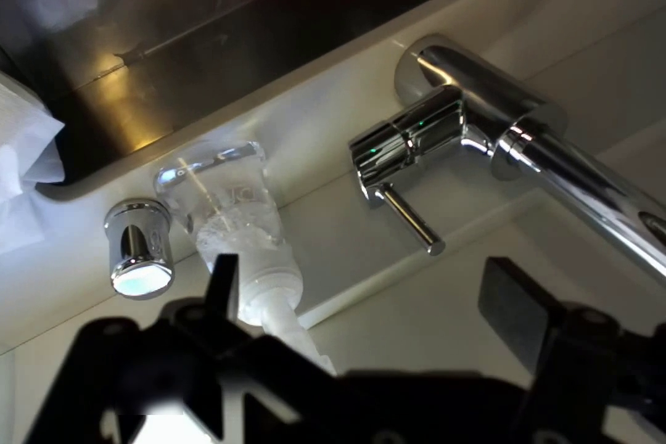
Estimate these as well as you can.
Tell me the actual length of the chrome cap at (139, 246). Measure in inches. 2.9 inches end to end.
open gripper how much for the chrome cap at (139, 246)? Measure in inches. About 1.6 inches, judging by the image.
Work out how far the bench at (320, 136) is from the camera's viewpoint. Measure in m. I'd estimate 0.349 meters.
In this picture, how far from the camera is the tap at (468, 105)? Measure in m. 0.281 meters.
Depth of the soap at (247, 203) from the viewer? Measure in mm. Close to 277 millimeters.
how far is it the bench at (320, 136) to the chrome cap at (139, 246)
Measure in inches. Straight line: 6.2 inches.
